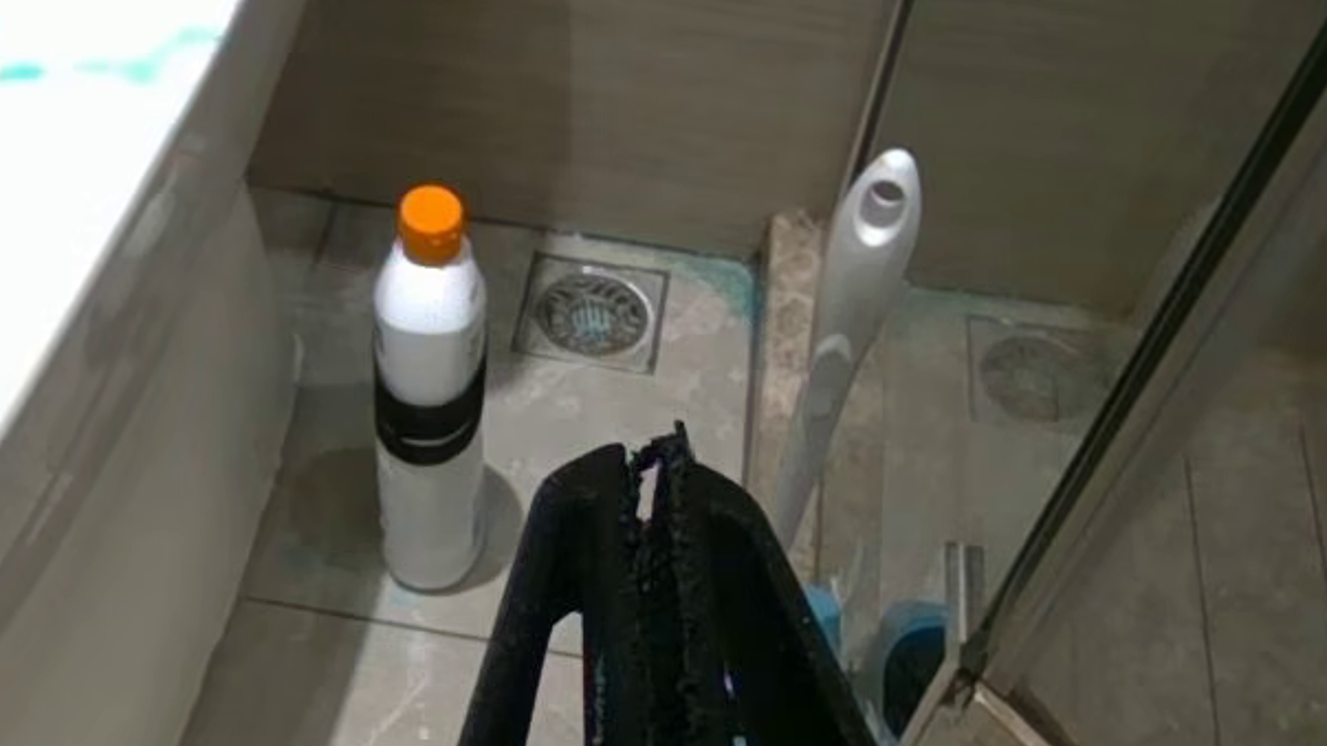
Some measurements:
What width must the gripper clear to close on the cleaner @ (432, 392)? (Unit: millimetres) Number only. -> 59
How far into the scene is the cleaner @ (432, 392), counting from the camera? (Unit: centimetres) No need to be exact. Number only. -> 74
